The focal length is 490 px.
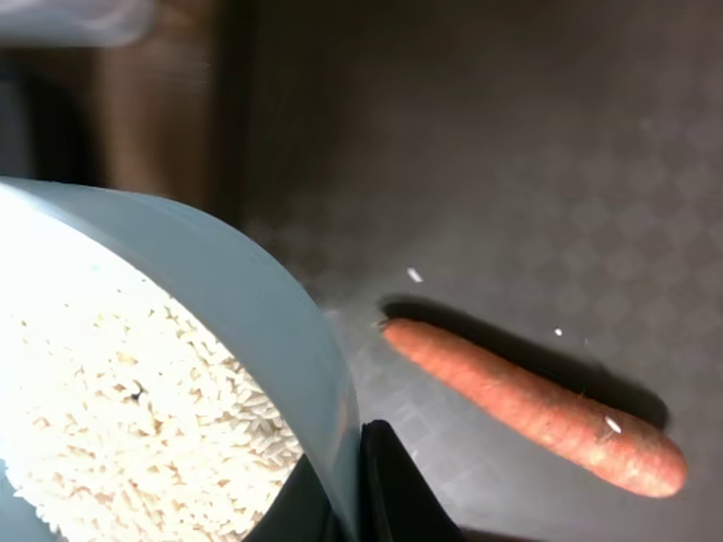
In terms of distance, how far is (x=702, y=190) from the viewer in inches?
7.35

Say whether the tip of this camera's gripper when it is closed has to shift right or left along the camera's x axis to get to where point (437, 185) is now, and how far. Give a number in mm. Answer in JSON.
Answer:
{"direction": "right", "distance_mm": 33}

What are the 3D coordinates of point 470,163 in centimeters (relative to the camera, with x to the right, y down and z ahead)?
(4.2, -4.2, 19.2)

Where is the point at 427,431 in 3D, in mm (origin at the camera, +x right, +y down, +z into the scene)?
(29, 72, 220)

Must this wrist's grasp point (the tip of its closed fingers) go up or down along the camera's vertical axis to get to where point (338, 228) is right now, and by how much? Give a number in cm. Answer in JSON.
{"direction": "up", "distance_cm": 5.2}

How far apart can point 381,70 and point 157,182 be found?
105 mm

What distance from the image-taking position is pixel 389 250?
0.664ft

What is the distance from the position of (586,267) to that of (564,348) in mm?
35

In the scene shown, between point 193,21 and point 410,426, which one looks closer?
point 193,21

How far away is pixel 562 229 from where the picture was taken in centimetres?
19.4

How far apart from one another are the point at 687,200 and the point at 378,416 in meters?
0.15

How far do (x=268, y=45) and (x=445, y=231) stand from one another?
0.328 ft

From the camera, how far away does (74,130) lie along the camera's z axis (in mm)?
204

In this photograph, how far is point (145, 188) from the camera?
208 mm

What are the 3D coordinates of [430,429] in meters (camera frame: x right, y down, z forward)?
(0.030, 0.071, 0.219)

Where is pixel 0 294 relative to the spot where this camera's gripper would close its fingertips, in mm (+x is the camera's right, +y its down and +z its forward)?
(-77, -29, 10)

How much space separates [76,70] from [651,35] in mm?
223

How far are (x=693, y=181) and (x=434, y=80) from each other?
0.345ft

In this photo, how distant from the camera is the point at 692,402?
0.675 feet

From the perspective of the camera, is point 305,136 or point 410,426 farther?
point 410,426

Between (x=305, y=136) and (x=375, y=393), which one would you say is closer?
(x=305, y=136)

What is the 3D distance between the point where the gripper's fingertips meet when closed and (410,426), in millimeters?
132

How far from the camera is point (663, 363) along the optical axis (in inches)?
7.99

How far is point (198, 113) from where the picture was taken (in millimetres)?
198

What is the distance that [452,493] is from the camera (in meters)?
0.23
